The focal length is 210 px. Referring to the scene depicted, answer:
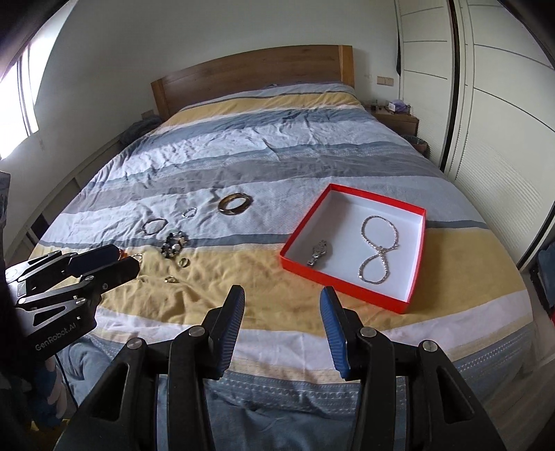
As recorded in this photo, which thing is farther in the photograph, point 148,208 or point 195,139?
point 195,139

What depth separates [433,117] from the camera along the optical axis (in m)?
1.109

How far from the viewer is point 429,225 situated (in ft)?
1.171

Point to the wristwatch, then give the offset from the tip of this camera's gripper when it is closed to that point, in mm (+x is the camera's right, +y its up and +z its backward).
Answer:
(319, 248), offset (62, 17, -231)

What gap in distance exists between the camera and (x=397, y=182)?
47.4cm

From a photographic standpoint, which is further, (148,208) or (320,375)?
(148,208)

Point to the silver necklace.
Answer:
(377,247)

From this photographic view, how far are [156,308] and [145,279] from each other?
0.075 m

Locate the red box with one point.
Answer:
[407, 293]

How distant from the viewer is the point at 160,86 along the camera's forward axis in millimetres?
1418

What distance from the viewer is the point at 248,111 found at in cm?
124.2

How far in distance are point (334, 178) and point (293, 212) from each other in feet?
0.511

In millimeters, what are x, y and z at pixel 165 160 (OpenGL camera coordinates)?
(-515, 336, -803)

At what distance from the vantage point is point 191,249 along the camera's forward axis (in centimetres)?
39.9

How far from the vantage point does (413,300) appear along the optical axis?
263mm

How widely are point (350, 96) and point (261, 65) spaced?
2.645 ft

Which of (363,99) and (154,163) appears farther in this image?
(363,99)

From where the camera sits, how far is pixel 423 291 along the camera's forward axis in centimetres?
26.8

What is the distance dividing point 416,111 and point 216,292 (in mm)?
1964

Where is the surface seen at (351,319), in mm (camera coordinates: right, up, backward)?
(31, -37, -88)
